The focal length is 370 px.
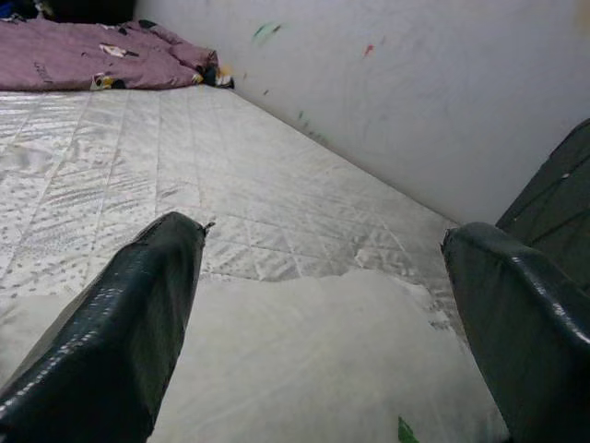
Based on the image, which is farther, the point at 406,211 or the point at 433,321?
the point at 406,211

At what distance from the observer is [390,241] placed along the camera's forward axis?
106.6 centimetres

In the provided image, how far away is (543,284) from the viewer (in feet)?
0.22

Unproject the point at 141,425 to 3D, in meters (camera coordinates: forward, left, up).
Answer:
(0.068, 0.028, -0.038)

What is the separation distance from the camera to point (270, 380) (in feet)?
1.18

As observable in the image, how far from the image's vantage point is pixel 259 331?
0.41 m

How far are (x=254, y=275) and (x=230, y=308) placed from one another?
29.5cm

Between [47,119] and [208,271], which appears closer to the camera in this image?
[208,271]

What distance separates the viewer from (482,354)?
0.280 ft

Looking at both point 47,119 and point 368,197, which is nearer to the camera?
point 47,119

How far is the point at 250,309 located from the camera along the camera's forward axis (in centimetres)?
44.0

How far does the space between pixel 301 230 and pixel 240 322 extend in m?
0.53

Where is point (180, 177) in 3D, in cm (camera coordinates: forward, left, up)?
(90.7, 27.5, 9.4)

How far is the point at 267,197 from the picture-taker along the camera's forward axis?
3.282 ft

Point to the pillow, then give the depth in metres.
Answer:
[304, 369], 0.381 metres

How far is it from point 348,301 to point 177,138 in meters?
0.77

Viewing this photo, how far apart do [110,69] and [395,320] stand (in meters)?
1.19

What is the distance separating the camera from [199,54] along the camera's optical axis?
1.53 meters
